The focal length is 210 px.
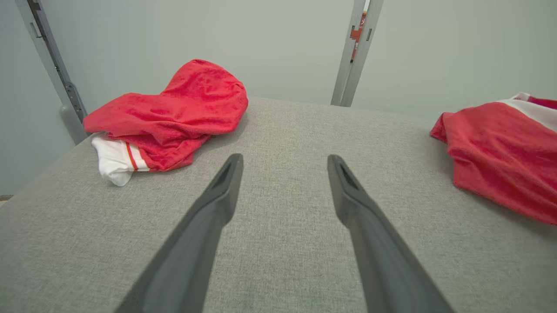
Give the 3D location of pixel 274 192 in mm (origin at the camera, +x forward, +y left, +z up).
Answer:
(230, 3, -47)

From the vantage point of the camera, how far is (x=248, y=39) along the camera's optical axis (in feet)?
2.186

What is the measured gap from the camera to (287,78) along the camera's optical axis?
72.9 centimetres

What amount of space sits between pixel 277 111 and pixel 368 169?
0.194m

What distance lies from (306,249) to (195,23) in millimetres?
717

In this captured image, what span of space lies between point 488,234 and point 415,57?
64.0 centimetres

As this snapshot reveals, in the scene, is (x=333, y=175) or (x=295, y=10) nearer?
(x=333, y=175)

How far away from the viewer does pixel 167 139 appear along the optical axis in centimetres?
24.8

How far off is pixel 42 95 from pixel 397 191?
0.821 metres

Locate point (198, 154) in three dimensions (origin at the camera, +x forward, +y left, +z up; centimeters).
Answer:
(27.1, 10.2, -0.7)

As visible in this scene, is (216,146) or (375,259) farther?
(216,146)

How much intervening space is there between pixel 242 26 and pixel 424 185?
2.105 ft

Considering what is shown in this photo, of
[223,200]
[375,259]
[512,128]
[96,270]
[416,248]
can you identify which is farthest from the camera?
[512,128]

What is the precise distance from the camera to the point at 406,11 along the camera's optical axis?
1.975ft

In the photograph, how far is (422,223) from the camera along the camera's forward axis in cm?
21.4

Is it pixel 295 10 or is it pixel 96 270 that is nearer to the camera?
pixel 96 270

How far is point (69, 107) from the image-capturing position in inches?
23.20

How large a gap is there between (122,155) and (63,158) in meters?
0.115

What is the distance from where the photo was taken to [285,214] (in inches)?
8.30

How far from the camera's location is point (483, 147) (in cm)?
24.8

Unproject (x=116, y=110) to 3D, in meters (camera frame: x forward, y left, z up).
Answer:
(0.268, 0.207, 0.050)

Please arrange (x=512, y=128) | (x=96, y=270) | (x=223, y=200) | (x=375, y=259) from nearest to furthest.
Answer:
(x=375, y=259)
(x=223, y=200)
(x=96, y=270)
(x=512, y=128)

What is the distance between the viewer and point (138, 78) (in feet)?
2.453
